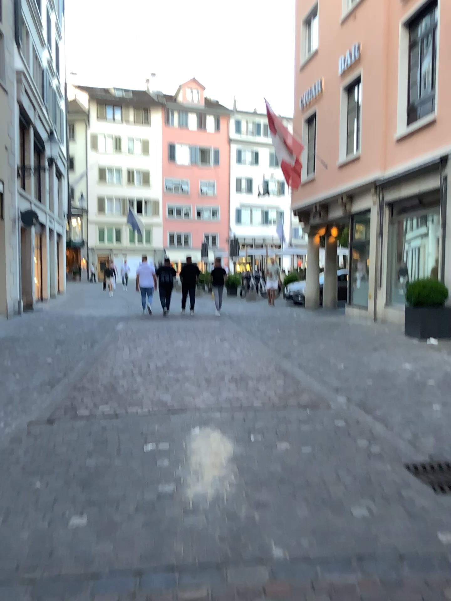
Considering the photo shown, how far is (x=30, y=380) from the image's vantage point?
15.9ft

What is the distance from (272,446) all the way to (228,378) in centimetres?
150

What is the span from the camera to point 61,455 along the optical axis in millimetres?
3186

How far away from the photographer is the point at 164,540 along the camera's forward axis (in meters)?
2.25

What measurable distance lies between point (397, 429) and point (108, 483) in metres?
2.08

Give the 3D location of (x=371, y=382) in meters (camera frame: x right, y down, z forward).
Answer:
(1.40, 0.85, 4.75)

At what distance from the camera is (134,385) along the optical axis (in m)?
4.66

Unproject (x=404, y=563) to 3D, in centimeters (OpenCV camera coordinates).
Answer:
(73, 110, 203)

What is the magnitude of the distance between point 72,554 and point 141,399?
6.93 ft

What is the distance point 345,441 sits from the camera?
11.5 feet

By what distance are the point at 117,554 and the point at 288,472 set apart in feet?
4.24

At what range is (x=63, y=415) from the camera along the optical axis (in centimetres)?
395

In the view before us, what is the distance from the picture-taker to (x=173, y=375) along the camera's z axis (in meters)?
4.93

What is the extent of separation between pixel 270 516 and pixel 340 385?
7.71ft

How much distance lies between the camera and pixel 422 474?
9.71ft

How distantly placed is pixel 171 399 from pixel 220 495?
1.61 m

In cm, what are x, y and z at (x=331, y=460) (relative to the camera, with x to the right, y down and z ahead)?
(70, 109, 327)

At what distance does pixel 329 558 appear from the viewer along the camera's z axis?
7.00ft
